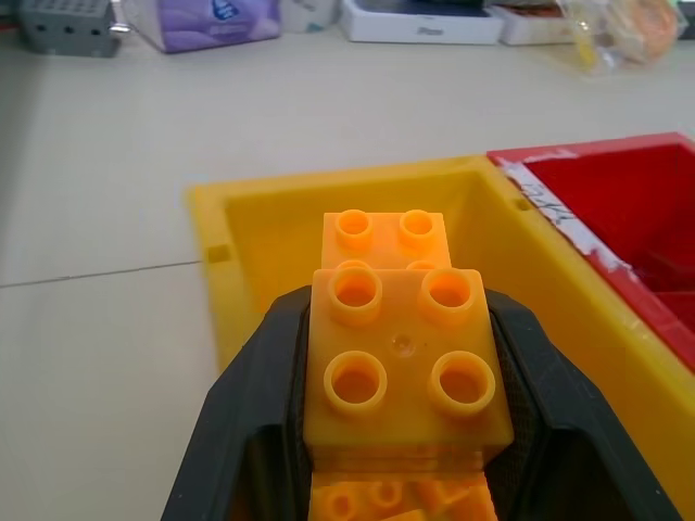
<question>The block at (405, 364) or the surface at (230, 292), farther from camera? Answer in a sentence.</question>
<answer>Comparing the block at (405, 364) with the surface at (230, 292), the object at greater depth is the surface at (230, 292).</answer>
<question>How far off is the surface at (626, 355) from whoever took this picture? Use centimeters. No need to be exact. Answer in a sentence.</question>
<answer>The distance between the lens and the surface at (626, 355) is 12 centimetres.</answer>
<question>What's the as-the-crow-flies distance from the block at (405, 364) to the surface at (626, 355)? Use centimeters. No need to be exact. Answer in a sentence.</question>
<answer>As the crow flies, the block at (405, 364) to the surface at (626, 355) is 8 centimetres.</answer>
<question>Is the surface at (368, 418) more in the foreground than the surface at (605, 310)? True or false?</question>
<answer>true</answer>
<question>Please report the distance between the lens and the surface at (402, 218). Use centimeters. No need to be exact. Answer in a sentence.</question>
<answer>Relative to the camera, the surface at (402, 218) sits at a depth of 11 centimetres.</answer>
